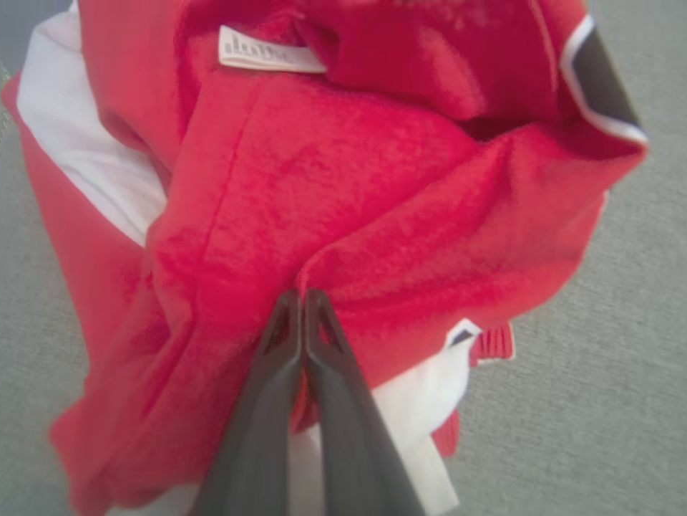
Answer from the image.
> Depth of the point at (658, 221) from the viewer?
The depth is 17.4 centimeters.
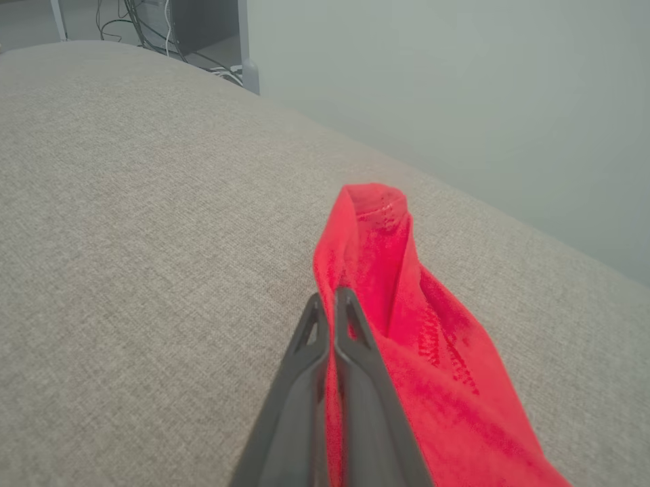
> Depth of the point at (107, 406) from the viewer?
The depth is 10.6 centimeters.
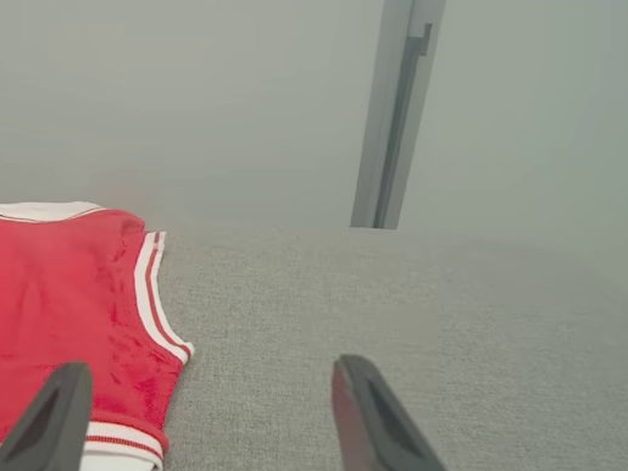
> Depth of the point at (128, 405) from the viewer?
The depth is 25.0 centimeters.
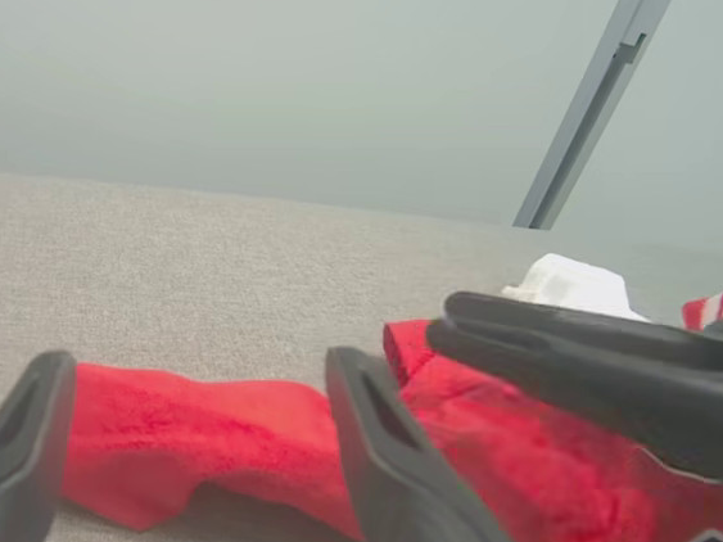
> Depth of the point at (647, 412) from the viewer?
The depth is 17.0 centimeters.
